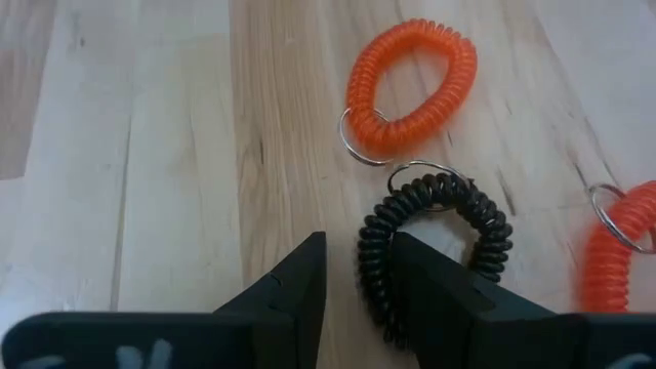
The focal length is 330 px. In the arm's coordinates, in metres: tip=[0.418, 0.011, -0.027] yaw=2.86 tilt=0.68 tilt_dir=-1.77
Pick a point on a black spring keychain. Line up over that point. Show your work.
Black spring keychain: at (447, 190)
Spot straight below the gripper: (362, 243)
Gap right in the picture ≈ 0.023 m
Gap up in the picture ≈ 0.011 m
Picture right, in the arm's axes = (cos(yaw), sin(yaw)) = (cos(2.86), sin(2.86)) = (-0.961, 0.278)
Picture up, in the arm's axes = (-sin(yaw), cos(yaw)) = (-0.278, -0.961)
Move = gap right × picture right + gap up × picture up = 0.023 × (-0.961, 0.278) + 0.011 × (-0.278, -0.961) = (-0.025, -0.004) m
Goal = tip + move = (0.418, 0.011) + (-0.025, -0.004) = (0.393, 0.007) m
Distance to move = √((-0.025)² + (-0.004)²) = 0.025 m
Lined up before moving (within 0.02 m)? 0.025 ≥ 0.02, so no
